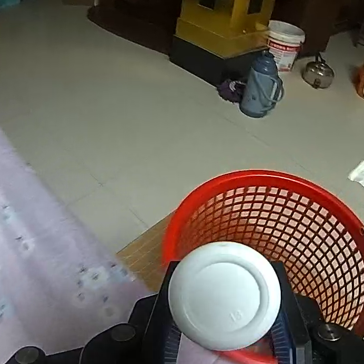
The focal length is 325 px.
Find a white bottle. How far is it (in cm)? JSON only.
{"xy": [227, 303], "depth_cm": 7.9}
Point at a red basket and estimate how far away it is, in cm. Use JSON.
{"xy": [312, 216], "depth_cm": 36.0}
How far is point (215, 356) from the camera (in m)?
0.232
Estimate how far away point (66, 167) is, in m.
1.355
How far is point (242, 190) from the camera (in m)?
0.352
